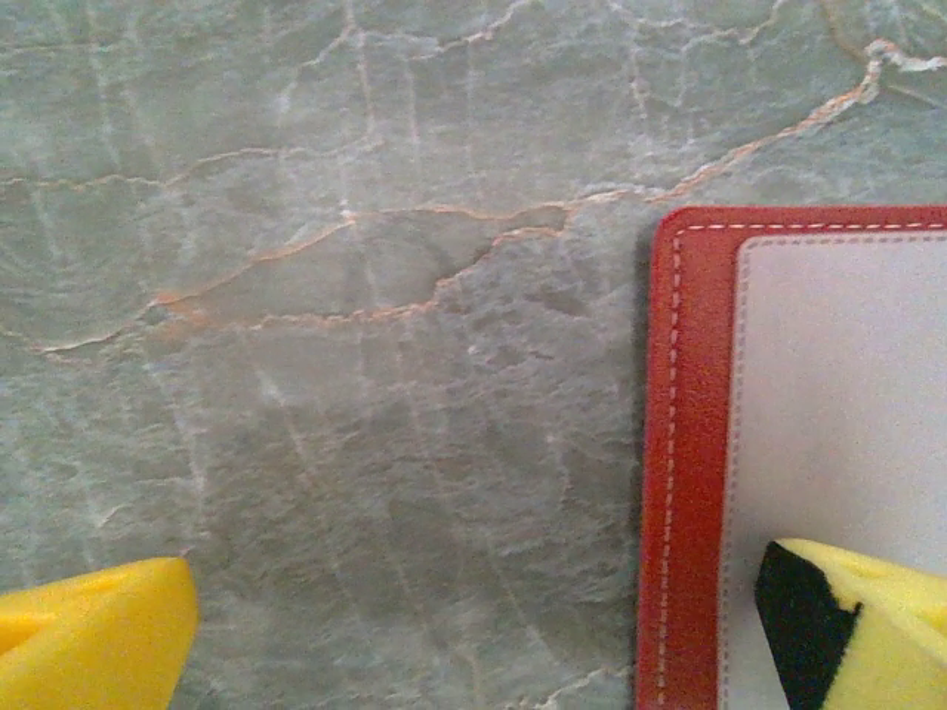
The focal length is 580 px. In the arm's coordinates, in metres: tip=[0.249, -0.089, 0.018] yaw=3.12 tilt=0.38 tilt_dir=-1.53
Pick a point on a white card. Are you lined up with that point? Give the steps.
White card: at (836, 454)
Spot straight below the gripper: (475, 547)
Gap right in the image ≈ 0.062 m
Gap up in the image ≈ 0.017 m
Image right, in the arm's axes = (cos(yaw), sin(yaw)) = (cos(3.12), sin(3.12)) = (-1.000, 0.022)
Image up, in the arm's axes = (-sin(yaw), cos(yaw)) = (-0.022, -1.000)
Move = gap right × image right + gap up × image up = 0.062 × (-1.000, 0.022) + 0.017 × (-0.022, -1.000) = (-0.062, -0.016) m
Target = tip + move = (0.249, -0.089) + (-0.062, -0.016) = (0.187, -0.105) m
Length of the move = √((-0.062)² + (-0.016)²) = 0.064 m
Lined up (within 0.02 m)? 0.064 ≥ 0.02, so no
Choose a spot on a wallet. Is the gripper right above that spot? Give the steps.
Wallet: at (796, 414)
Spot straight below the gripper: (475, 547)
Gap right in the image ≈ 0.054 m
Gap up in the image ≈ 0.024 m
Image right, in the arm's axes = (cos(yaw), sin(yaw)) = (cos(3.12), sin(3.12)) = (-1.000, 0.022)
Image up, in the arm's axes = (-sin(yaw), cos(yaw)) = (-0.022, -1.000)
Move = gap right × image right + gap up × image up = 0.054 × (-1.000, 0.022) + 0.024 × (-0.022, -1.000) = (-0.055, -0.023) m
Target = tip + move = (0.249, -0.089) + (-0.055, -0.023) = (0.194, -0.112) m
Length of the move = √((-0.055)² + (-0.023)²) = 0.060 m
Lined up (within 0.02 m)? 0.060 ≥ 0.02, so no
